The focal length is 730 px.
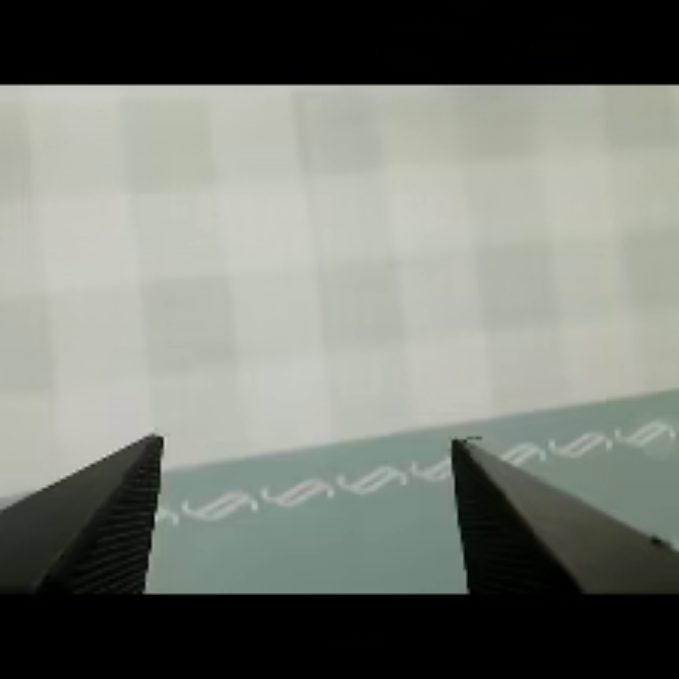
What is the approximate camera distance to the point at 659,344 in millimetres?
352

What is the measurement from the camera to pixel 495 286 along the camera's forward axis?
1.109 ft

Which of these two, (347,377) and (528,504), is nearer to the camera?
(528,504)

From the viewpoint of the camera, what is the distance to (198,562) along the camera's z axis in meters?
0.308

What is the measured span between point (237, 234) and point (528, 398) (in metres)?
0.153

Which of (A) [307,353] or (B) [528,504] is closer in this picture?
(B) [528,504]

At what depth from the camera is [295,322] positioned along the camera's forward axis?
1.053ft

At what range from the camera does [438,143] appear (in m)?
0.335

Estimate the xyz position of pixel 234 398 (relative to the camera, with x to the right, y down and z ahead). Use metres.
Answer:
(-0.035, 0.020, 0.315)

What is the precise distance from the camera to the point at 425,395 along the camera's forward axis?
33.0 cm

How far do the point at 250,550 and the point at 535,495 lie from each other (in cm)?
23.3

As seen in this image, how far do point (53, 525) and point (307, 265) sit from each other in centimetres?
24.6

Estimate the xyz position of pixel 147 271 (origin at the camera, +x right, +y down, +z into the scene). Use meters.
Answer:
(-0.072, -0.034, 0.311)

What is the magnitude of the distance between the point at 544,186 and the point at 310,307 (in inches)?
4.99

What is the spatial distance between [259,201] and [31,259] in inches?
3.89

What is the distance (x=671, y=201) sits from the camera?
1.169 ft

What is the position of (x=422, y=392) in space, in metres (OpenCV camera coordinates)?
(0.048, 0.019, 0.330)

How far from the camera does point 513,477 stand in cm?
10.2

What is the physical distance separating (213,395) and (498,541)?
8.87 inches

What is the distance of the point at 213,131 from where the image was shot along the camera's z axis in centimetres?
31.8

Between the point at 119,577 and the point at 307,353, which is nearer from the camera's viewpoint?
the point at 119,577
